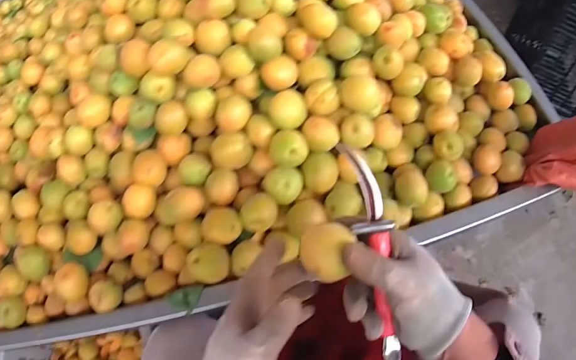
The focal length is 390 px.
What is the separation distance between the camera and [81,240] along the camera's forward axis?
0.46 meters

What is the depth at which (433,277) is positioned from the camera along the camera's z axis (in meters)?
0.28

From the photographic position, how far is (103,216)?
469mm

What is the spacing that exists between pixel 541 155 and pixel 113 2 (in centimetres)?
68.2

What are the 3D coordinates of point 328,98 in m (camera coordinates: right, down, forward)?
(0.052, -0.103, 0.480)

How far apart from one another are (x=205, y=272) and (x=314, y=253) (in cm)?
19.1

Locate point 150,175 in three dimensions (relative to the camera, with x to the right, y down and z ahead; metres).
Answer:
(-0.183, -0.007, 0.494)

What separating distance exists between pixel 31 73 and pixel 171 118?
1.143 ft

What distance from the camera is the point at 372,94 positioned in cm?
47.4

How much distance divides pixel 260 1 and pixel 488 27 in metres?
0.45

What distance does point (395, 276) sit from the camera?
0.27 metres

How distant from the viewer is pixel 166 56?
0.43 metres

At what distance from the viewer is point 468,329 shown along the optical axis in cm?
26.7

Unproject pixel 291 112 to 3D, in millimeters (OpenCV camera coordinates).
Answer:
(5, -85, 482)

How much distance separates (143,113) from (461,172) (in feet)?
1.47

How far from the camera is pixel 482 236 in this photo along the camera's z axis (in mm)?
930

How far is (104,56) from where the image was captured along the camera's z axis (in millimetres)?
484
